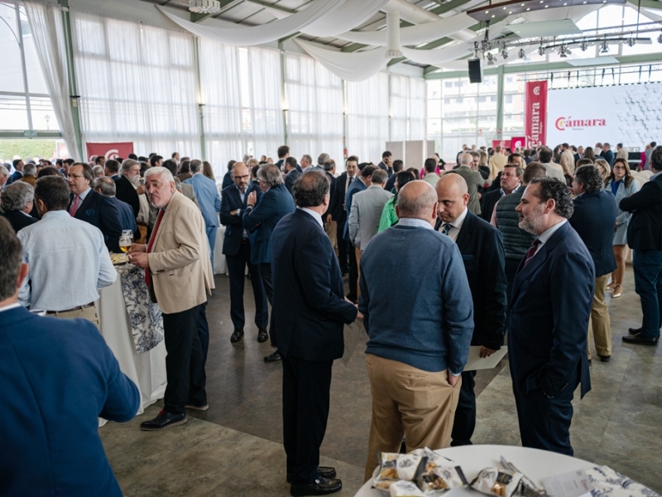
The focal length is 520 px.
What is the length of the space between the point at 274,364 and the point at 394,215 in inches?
65.0

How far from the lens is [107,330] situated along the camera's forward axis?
10.8 feet

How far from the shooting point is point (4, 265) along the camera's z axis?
1.16 m

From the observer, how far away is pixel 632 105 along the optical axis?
1625cm

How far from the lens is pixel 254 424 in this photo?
130 inches

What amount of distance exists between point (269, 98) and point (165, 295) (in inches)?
485

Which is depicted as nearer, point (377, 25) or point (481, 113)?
point (377, 25)

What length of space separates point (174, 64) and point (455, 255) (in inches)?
451

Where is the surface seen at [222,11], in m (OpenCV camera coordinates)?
(-2.47, -5.38, 11.80)

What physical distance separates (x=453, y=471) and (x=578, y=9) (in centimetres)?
1334

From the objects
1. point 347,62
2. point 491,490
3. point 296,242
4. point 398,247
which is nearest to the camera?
point 491,490

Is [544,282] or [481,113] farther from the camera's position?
[481,113]

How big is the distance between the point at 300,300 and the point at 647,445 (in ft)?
7.15

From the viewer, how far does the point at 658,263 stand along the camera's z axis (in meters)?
4.29

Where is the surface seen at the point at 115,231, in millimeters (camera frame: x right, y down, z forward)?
(-1608, -127, 3883)

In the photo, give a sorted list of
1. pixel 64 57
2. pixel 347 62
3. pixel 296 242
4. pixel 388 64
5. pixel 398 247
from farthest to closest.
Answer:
1. pixel 388 64
2. pixel 347 62
3. pixel 64 57
4. pixel 296 242
5. pixel 398 247

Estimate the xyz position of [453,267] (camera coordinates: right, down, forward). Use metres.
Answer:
(0.46, 0.07, 1.94)

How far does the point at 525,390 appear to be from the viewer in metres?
2.12

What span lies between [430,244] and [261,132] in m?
13.0

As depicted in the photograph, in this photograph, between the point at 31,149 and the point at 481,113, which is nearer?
the point at 31,149

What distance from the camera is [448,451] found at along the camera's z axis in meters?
1.56

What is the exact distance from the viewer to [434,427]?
2.04m

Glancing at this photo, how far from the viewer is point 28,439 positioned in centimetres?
120
